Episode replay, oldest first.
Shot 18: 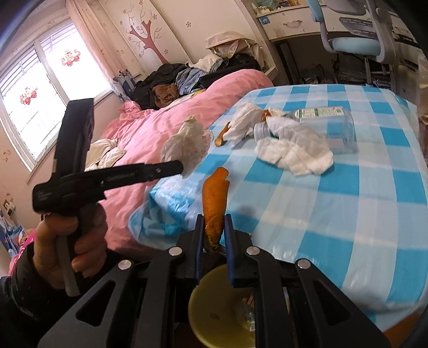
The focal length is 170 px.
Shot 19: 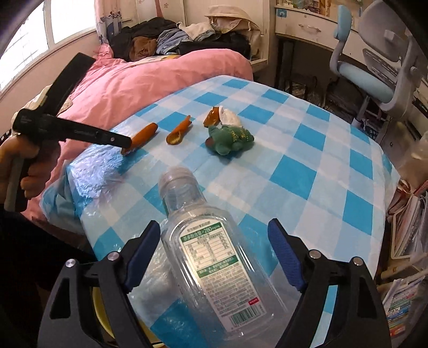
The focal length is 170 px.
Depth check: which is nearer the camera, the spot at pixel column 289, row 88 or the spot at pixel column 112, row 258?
spot at pixel column 112, row 258

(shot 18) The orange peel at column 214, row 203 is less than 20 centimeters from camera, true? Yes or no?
Yes.

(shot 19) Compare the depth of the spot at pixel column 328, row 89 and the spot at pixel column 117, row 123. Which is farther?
spot at pixel column 328, row 89

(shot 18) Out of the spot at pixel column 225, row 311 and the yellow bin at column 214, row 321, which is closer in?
yellow bin at column 214, row 321

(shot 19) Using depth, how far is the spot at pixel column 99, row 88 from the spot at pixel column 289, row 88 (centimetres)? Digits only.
120.4

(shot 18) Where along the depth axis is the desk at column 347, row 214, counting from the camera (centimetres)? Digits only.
13.0

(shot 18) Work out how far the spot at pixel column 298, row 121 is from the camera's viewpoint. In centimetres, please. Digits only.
19.5

